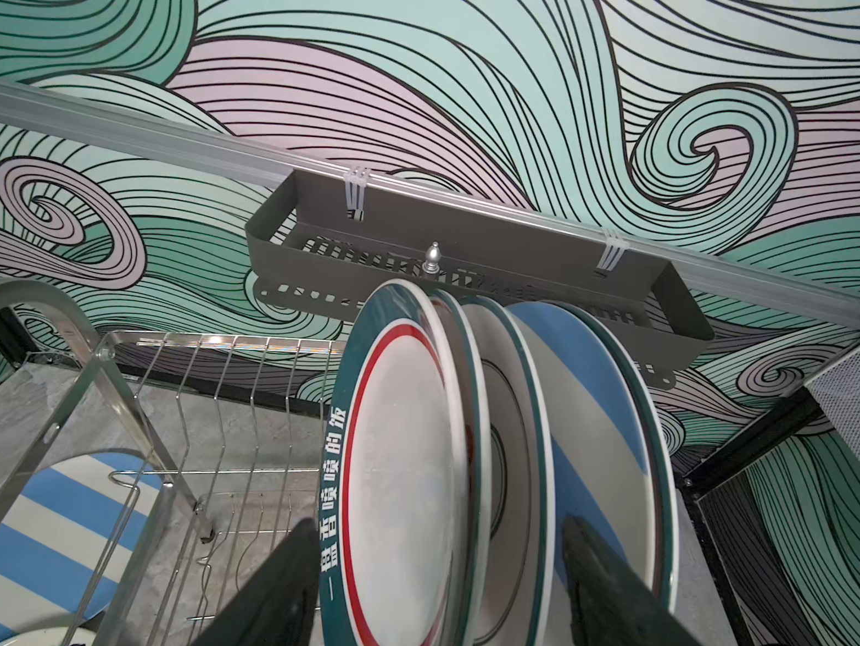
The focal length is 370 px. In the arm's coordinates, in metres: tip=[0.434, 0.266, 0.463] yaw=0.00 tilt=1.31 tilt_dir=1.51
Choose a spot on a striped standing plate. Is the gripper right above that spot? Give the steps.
Striped standing plate: pixel (583, 399)
Spot straight below the gripper: (384, 644)
Gap right in the picture ≈ 0.073 m
Gap up in the picture ≈ 0.067 m
Picture right, in the arm's axes = (cos(yaw), sin(yaw)) = (cos(0.00), sin(0.00)) = (1.000, 0.000)
Picture up, in the arm's axes = (-sin(yaw), cos(yaw)) = (0.000, 1.000)
Move = gap right × picture right + gap up × picture up = 0.073 × (1.000, 0.000) + 0.067 × (0.000, 1.000) = (0.073, 0.067) m
Target = tip + move = (0.434, 0.266) + (0.073, 0.067) = (0.507, 0.333) m
Length of the move = √(0.073² + 0.067²) = 0.099 m
Lined up (within 0.02 m)? 0.099 ≥ 0.02, so no
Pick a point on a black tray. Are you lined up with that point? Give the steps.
Black tray: pixel (467, 228)
Spot straight below the gripper: (384, 644)
Gap right in the picture ≈ 0.052 m
Gap up in the picture ≈ 0.315 m
Picture right, in the arm's axes = (cos(yaw), sin(yaw)) = (cos(0.00), sin(0.00)) = (1.000, 0.000)
Picture up, in the arm's axes = (-sin(yaw), cos(yaw)) = (0.000, 1.000)
Move = gap right × picture right + gap up × picture up = 0.052 × (1.000, 0.000) + 0.315 × (0.000, 1.000) = (0.052, 0.315) m
Target = tip + move = (0.434, 0.266) + (0.052, 0.315) = (0.486, 0.581) m
Length of the move = √(0.052² + 0.315²) = 0.319 m
Lined up (within 0.02 m)? 0.319 ≥ 0.02, so no
